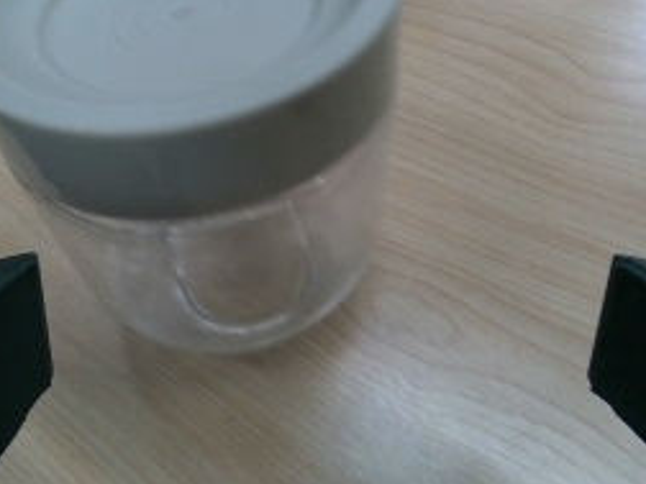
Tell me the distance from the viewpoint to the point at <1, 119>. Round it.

8 centimeters

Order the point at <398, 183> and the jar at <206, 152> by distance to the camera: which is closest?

The jar at <206, 152>

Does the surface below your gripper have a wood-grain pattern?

Yes, it does

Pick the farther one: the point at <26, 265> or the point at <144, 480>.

The point at <144, 480>

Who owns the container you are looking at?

I can't tell who owns it from the photo.

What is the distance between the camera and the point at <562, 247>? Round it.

17 centimeters

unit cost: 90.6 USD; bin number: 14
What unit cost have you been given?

The unit cost given is 90.6 USD.

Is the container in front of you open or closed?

Closed

